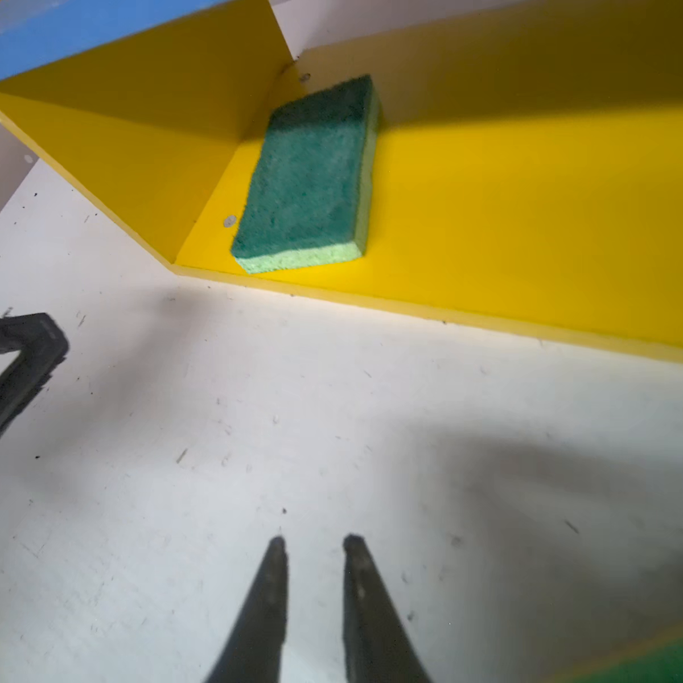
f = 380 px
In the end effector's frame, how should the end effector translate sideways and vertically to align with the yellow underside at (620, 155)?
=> right by 12.7 centimetres / up by 8.0 centimetres
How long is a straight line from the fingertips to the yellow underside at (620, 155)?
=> 18.9 centimetres
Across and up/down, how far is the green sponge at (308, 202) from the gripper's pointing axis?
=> left by 0.5 centimetres / up by 5.7 centimetres
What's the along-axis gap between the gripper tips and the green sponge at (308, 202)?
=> 14.5 centimetres
